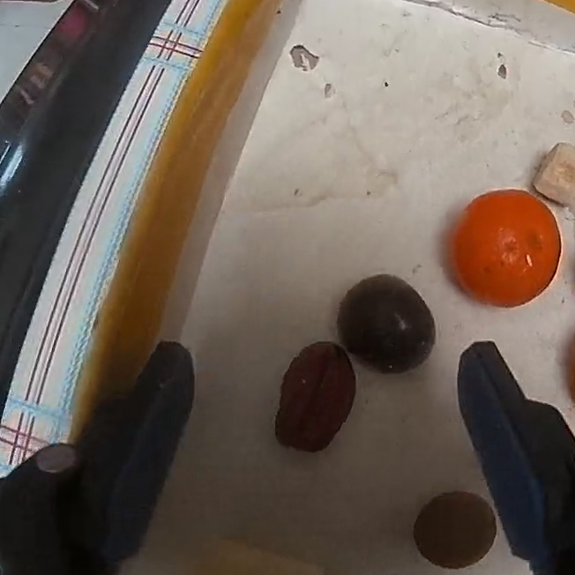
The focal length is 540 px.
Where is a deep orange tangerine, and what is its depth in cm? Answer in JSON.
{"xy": [505, 247], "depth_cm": 14.6}
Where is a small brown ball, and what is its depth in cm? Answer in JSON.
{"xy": [453, 526], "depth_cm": 11.4}
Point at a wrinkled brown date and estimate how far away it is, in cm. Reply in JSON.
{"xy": [315, 395], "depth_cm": 13.2}
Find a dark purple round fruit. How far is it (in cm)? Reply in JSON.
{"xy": [386, 324], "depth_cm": 13.8}
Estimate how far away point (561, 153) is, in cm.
17.7
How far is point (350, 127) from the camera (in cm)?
19.0
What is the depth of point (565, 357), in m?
0.159
